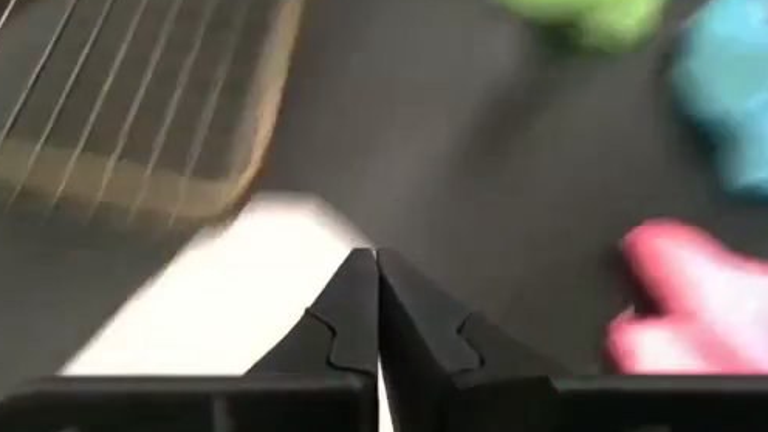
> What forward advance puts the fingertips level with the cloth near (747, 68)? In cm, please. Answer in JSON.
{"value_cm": 30.5}
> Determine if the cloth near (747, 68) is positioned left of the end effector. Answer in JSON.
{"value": false}
